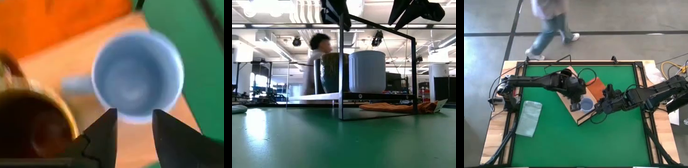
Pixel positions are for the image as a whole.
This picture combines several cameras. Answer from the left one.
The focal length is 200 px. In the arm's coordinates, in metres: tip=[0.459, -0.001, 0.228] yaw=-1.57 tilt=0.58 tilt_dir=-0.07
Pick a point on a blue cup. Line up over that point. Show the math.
Blue cup: pixel (138, 77)
Spot straight below the gripper: (118, 126)
Error right in the picture ≈ 0.022 m
Error up in the picture ≈ 0.058 m
Picture right, in the arm's axes = (cos(yaw), sin(yaw)) = (cos(-1.57), sin(-1.57)) = (0.001, -1.000)
Picture up, in the arm's axes = (-sin(yaw), cos(yaw)) = (1.000, 0.001)
Move = error right × picture right + error up × picture up = 0.022 × (0.001, -1.000) + 0.058 × (1.000, 0.001) = (0.058, -0.022) m
Target = tip + move = (0.459, -0.001) + (0.058, -0.022) = (0.517, -0.023) m
Length of the move = √(0.058² + (-0.022)²) = 0.062 m
Lined up before the move (within 0.02 m)? 0.062 ≥ 0.02, so no
